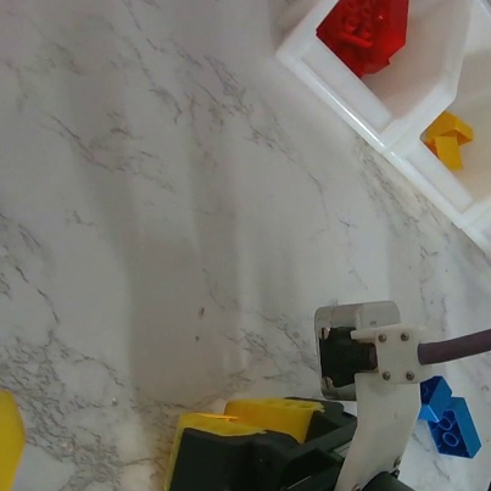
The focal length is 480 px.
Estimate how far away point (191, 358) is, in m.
0.291
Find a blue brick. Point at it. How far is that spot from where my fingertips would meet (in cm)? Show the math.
Where the fingertips would meet: at (260, 418), depth ≈ 9.5 cm
Blue brick: at (456, 436), depth ≈ 40.0 cm
Ahead = object depth - fingertip depth = 40.0 - 9.5 = 30.5 cm
Right of the fingertips ≈ 16.9 cm
Down from the fingertips ≈ 11.1 cm
Total distance = sqrt(ahead^2 + right^2 + down^2) = sqrt(30.5^2 + 16.9^2 + 11.1^2) = 36.6 cm
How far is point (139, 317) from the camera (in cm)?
27.5
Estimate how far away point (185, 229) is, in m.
0.302
